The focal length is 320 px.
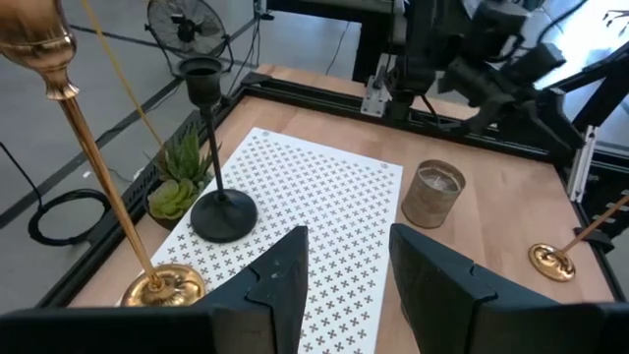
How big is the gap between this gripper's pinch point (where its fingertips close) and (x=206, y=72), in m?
0.173

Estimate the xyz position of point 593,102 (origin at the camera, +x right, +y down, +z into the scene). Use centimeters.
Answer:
(53.8, -15.0, 61.3)

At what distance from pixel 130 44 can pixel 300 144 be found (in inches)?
115.31

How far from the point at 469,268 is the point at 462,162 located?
65.7 centimetres

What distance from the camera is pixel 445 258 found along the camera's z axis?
78 mm

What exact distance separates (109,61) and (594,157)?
2.970 m

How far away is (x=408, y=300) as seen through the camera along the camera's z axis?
0.294 feet

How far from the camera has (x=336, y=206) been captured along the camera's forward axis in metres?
0.366

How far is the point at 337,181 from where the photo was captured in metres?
0.394

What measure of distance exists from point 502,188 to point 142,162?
178.4 cm

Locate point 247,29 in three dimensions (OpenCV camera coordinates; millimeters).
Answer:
(-667, -1429, 3021)

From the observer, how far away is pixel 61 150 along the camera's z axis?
1.763 metres

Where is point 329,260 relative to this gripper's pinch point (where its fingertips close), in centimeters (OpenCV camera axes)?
(0.2, 6.0, 20.4)

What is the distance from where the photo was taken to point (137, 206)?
483 mm

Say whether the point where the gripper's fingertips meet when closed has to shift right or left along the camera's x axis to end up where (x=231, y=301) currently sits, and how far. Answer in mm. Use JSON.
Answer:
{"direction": "left", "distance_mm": 26}

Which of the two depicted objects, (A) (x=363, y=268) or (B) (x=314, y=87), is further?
(B) (x=314, y=87)

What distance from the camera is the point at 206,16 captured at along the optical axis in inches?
86.78

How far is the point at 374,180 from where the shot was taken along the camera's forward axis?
0.402m

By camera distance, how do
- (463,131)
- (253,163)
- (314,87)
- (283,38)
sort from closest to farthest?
1. (253,163)
2. (463,131)
3. (314,87)
4. (283,38)

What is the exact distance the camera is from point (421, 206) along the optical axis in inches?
20.03

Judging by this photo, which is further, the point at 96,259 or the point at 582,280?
the point at 582,280

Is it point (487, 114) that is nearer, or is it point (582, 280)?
point (487, 114)

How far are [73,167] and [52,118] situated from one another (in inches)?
20.21

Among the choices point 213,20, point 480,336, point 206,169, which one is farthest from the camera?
point 213,20

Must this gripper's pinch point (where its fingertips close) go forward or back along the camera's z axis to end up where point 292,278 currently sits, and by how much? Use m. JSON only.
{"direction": "back", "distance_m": 0.034}

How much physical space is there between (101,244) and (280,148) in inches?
10.96

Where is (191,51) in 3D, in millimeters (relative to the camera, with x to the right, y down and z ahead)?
(-954, -971, 2397)
